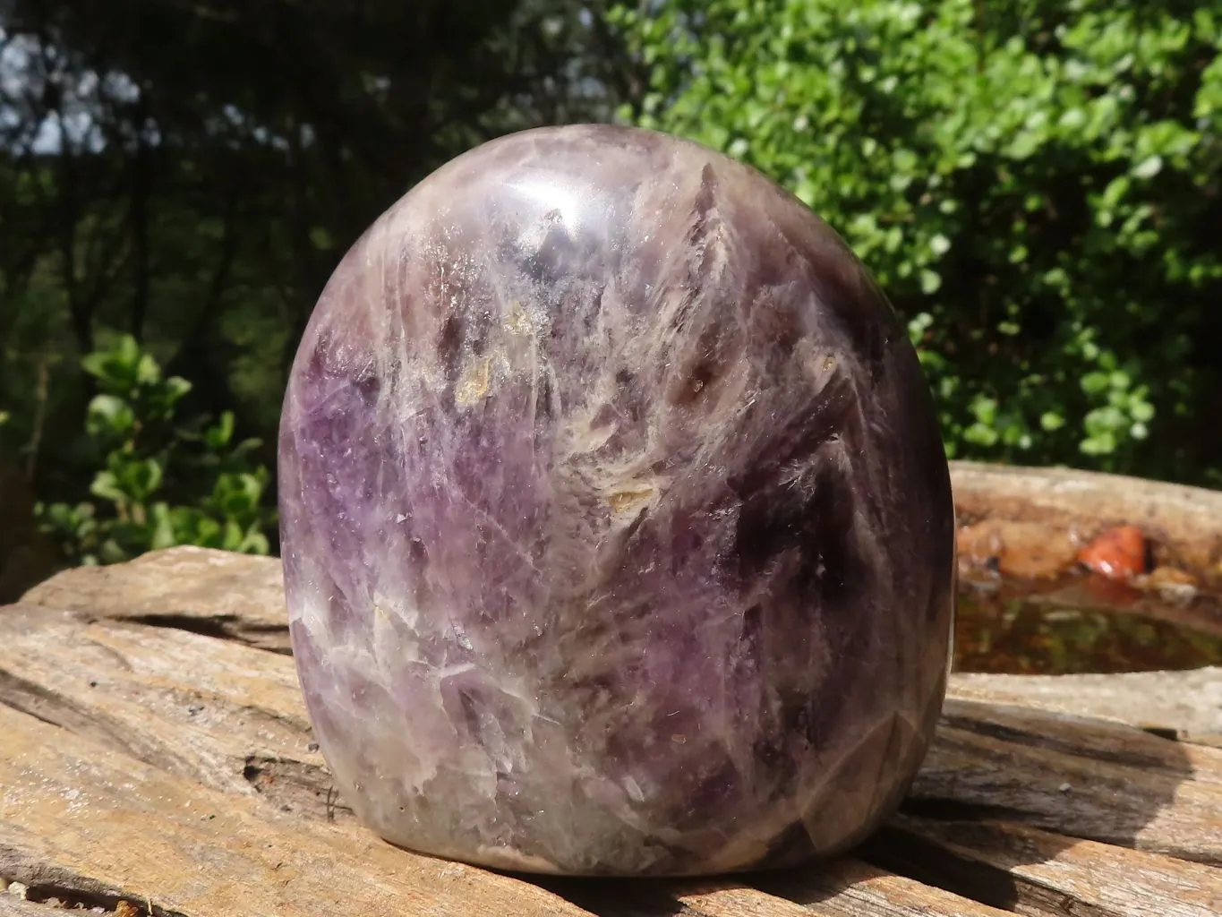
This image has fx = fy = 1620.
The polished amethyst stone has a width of 10.9 cm.
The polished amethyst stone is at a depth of 26.1 cm.
